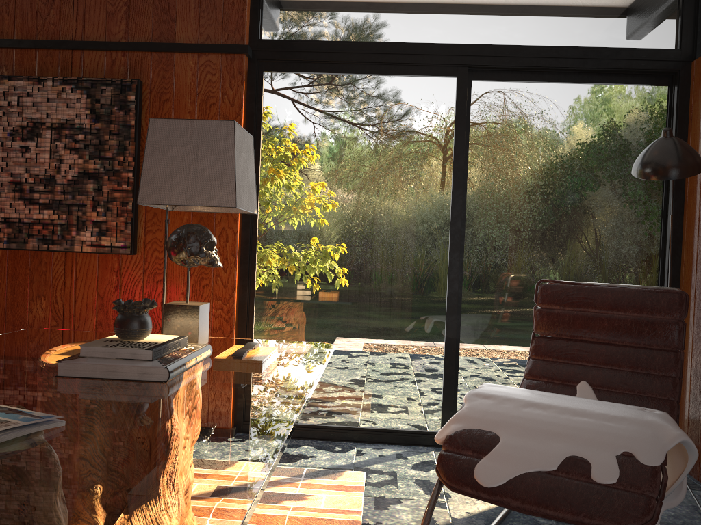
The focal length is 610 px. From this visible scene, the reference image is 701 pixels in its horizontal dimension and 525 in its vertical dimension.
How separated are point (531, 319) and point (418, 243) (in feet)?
2.29

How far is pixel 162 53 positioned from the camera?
304 centimetres

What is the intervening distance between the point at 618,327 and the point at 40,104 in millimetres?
2882

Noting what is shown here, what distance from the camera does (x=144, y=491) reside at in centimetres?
83

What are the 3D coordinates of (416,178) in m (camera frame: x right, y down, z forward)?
(0.33, -0.43, 3.06)

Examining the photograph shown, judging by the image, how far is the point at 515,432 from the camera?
173 cm

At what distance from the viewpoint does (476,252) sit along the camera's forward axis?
310 cm

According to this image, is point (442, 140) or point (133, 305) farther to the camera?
point (442, 140)

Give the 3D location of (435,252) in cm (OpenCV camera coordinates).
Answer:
(43, -5, 307)

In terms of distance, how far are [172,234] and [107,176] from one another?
3.97ft

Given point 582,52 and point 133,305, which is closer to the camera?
point 133,305

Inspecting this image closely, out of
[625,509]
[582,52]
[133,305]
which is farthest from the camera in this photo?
[582,52]

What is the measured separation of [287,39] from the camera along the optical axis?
3071 mm

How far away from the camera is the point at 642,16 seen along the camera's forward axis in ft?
9.81

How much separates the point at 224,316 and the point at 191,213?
0.55 metres

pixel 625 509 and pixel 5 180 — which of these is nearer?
pixel 625 509

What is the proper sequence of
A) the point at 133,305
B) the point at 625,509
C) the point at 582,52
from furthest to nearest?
the point at 582,52 > the point at 133,305 > the point at 625,509

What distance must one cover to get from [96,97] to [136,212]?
60cm

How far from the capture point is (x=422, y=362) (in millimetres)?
3080

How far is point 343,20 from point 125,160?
1.30 metres

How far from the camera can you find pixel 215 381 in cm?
151

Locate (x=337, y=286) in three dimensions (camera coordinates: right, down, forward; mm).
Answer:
(-68, 120, 3097)

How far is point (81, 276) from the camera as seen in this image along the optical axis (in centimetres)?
308
